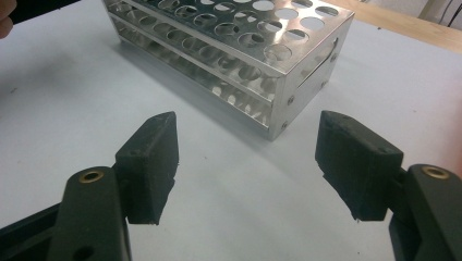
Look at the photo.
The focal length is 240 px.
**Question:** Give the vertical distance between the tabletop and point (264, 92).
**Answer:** It's 44 mm up.

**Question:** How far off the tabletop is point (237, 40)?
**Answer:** It's 74 mm up.

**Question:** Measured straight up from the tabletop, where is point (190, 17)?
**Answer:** It's 73 mm up.

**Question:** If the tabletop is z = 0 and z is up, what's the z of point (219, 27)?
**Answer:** It's 73 mm up.

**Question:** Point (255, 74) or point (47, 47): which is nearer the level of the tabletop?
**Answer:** Point (47, 47) is lower.

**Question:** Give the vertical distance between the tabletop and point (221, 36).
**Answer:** It's 73 mm up.

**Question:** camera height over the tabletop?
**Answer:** The camera is at 172 mm.

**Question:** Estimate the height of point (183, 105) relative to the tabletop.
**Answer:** Its height is 0 mm.

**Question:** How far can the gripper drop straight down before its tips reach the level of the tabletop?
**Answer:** The drop is 78 mm.

